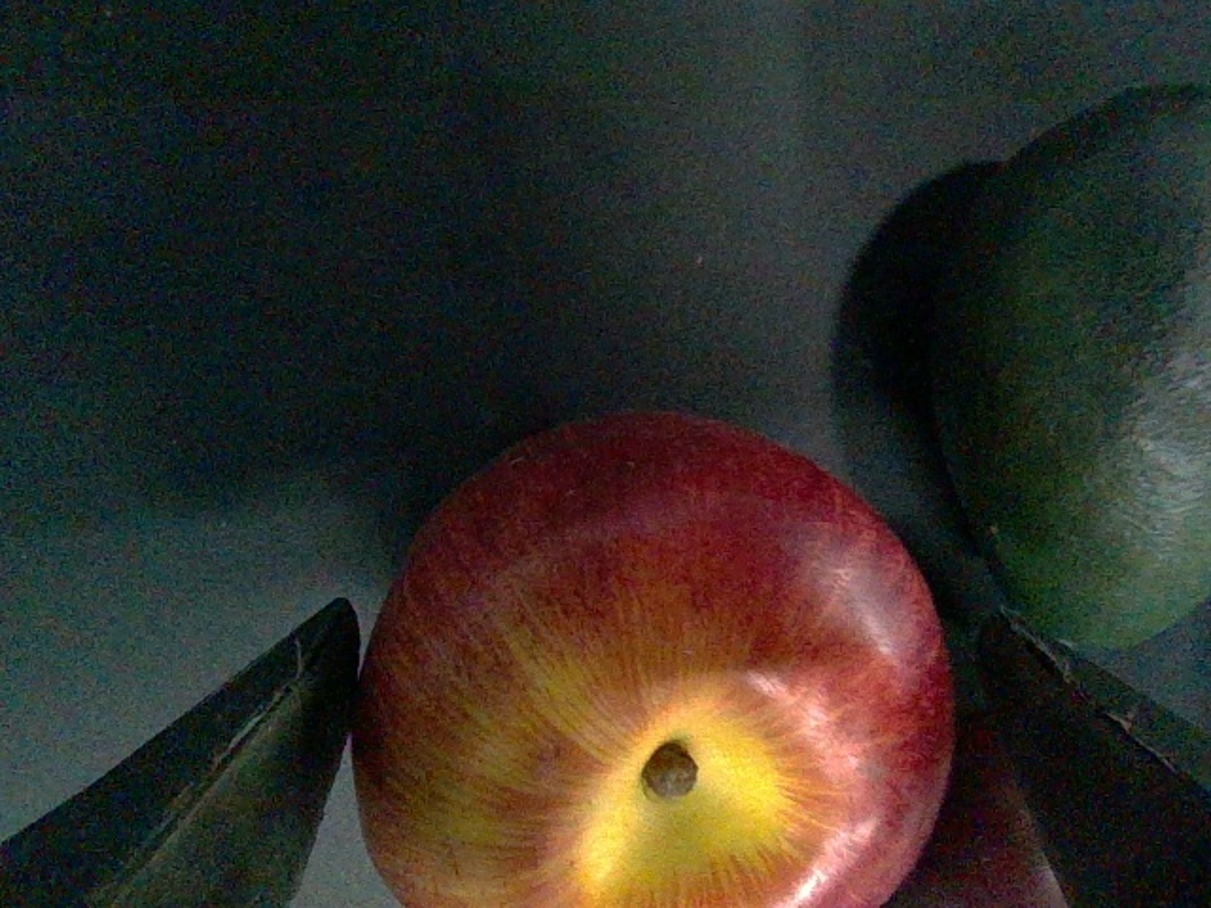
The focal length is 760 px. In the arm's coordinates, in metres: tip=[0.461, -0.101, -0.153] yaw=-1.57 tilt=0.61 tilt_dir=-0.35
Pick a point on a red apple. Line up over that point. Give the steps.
Red apple: at (655, 663)
Going straight down, the gripper lands at: (665, 632)
Gap right in the picture ≈ -0.010 m
Gap up in the picture ≈ 0.003 m
Picture right, in the arm's axes = (cos(yaw), sin(yaw)) = (cos(-1.57), sin(-1.57)) = (0.001, -1.000)
Picture up, in the arm's axes = (-sin(yaw), cos(yaw)) = (1.000, 0.001)
Move = gap right × picture right + gap up × picture up = -0.010 × (0.001, -1.000) + 0.003 × (1.000, 0.001) = (0.003, 0.010) m
Target = tip + move = (0.461, -0.101) + (0.003, 0.010) = (0.464, -0.091) m
Distance to move = √(0.003² + 0.010²) = 0.010 m
Lined up already (within 0.02 m)? 0.010 < 0.02, so yes
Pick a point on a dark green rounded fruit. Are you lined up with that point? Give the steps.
Dark green rounded fruit: at (1088, 381)
Going straight down, the gripper lands at: (665, 632)
Gap right in the picture ≈ 0.062 m
Gap up in the picture ≈ 0.036 m
Picture right, in the arm's axes = (cos(yaw), sin(yaw)) = (cos(-1.57), sin(-1.57)) = (0.001, -1.000)
Picture up, in the arm's axes = (-sin(yaw), cos(yaw)) = (1.000, 0.001)
Move = gap right × picture right + gap up × picture up = 0.062 × (0.001, -1.000) + 0.036 × (1.000, 0.001) = (0.036, -0.062) m
Target = tip + move = (0.461, -0.101) + (0.036, -0.062) = (0.497, -0.163) m
Distance to move = √(0.036² + (-0.062)²) = 0.072 m
Lined up (within 0.02 m)? 0.072 ≥ 0.02, so no
